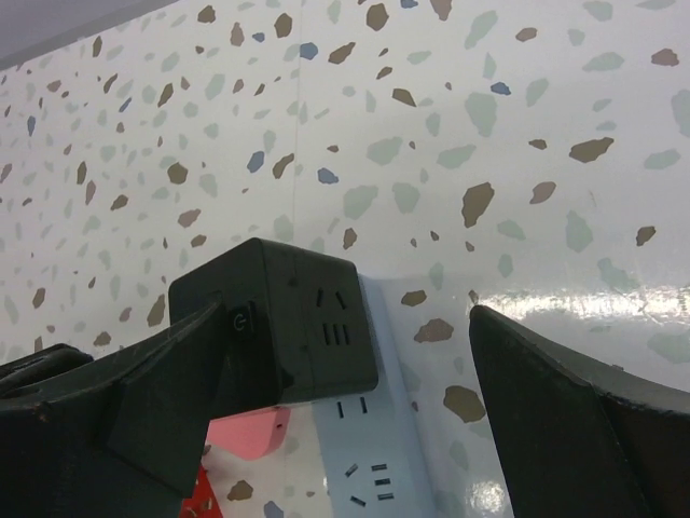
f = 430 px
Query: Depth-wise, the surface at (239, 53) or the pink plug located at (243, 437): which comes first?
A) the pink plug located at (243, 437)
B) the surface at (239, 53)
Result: A
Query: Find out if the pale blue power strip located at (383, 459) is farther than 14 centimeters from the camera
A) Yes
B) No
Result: A
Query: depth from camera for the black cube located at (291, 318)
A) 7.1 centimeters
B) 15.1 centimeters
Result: B
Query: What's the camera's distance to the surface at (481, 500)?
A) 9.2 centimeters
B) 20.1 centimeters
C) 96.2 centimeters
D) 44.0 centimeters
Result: B
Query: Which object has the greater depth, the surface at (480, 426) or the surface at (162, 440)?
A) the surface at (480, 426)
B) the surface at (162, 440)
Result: A
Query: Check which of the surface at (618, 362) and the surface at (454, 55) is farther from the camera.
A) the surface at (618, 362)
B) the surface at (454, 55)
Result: B
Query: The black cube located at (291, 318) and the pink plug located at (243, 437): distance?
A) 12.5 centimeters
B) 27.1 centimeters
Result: A
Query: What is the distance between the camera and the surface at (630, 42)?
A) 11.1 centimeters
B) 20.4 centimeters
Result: B
